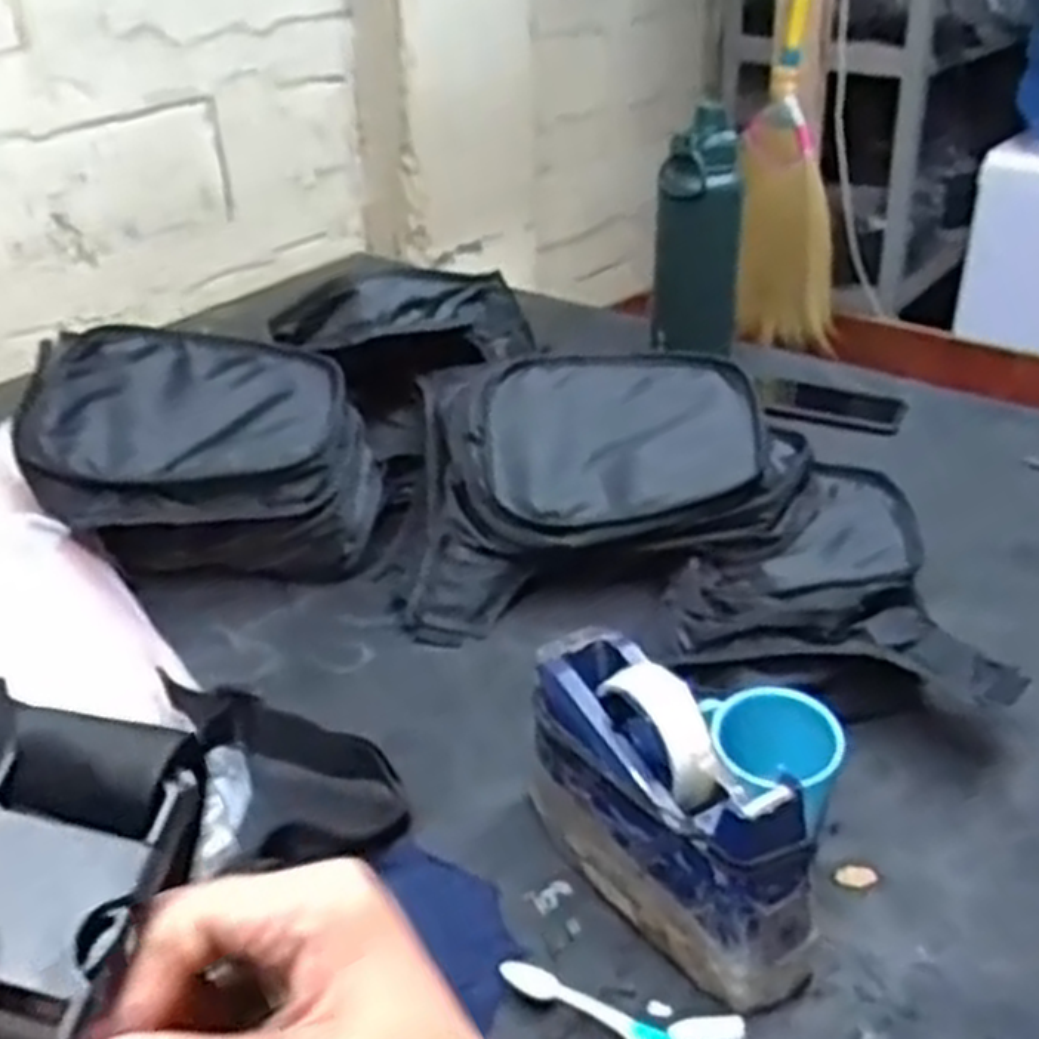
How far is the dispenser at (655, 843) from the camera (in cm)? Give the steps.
Edges: (533, 691), (812, 954)
Actual size ≈ 21.3 cm
Size in the image = sqrt((812 - 533)^2 + (954 - 691)^2) = 383 px
Focal length ≈ 1180 px
Distance from the camera = focal length * actual size / size in the image = 1180 * 21.3 / 383 = 65.6 cm
